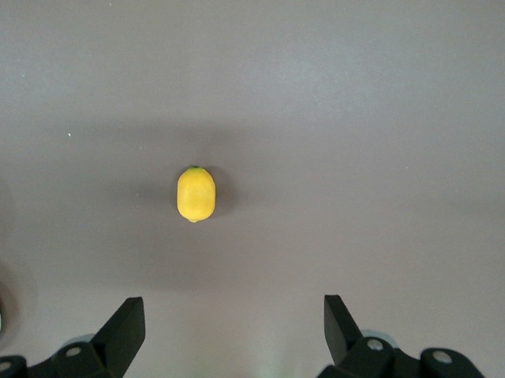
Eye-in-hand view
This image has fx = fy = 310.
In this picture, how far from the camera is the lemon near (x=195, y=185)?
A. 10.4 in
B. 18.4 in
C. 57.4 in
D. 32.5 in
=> B.
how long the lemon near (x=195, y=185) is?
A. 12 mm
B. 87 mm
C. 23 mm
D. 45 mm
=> B.
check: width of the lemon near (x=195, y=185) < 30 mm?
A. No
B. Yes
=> A.
